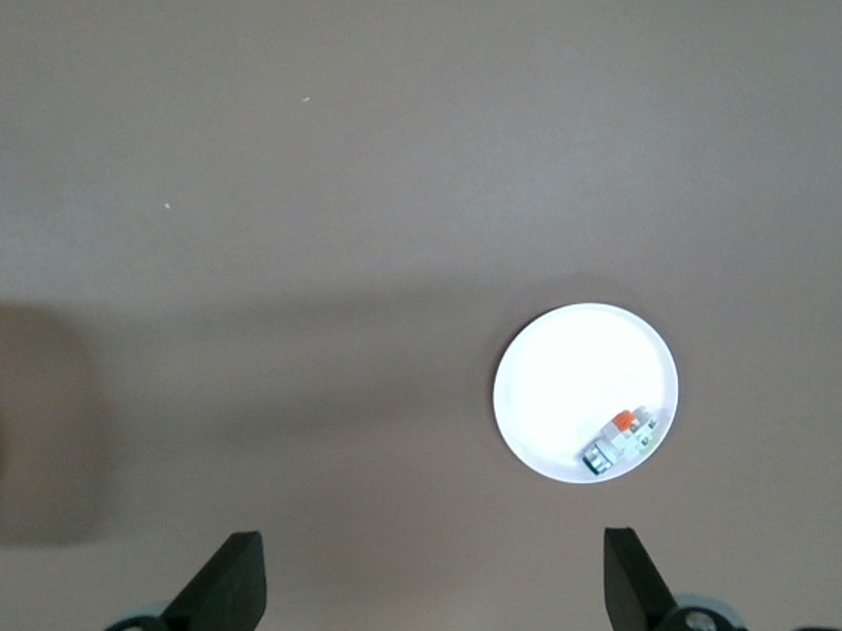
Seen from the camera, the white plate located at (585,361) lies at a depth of 58.2 centimetres.
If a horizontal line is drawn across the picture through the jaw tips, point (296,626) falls below it.
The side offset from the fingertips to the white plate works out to 12.9 centimetres to the right.
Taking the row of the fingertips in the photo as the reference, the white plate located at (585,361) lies above it.
